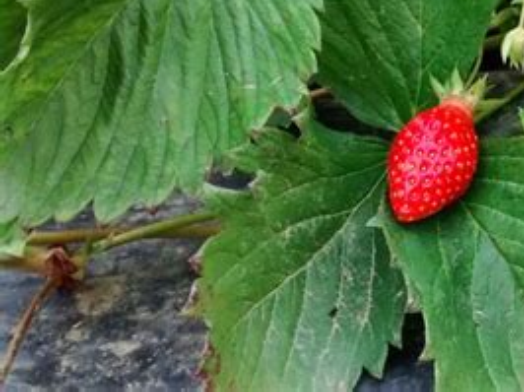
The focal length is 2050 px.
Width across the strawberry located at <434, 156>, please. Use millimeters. around 21 millimeters
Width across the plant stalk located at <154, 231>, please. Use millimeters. around 3 millimeters
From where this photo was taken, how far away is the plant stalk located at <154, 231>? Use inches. around 21.3 inches
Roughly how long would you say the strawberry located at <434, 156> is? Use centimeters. around 3.8 centimeters
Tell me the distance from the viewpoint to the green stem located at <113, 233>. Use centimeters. around 54.3 centimeters
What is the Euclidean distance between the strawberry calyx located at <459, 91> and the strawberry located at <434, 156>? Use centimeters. around 2.4 centimeters
